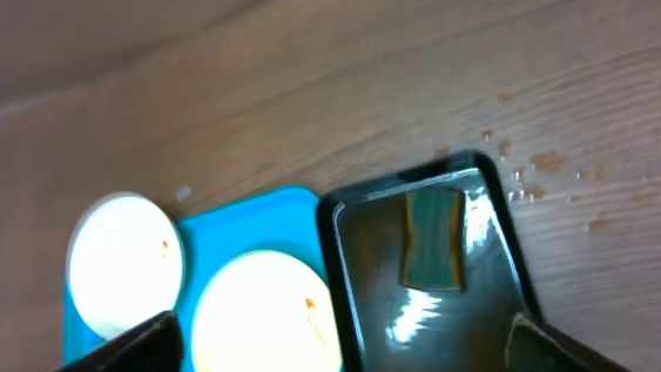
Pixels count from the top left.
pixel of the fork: no fork in this image
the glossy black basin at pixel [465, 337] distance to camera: 13.8 in
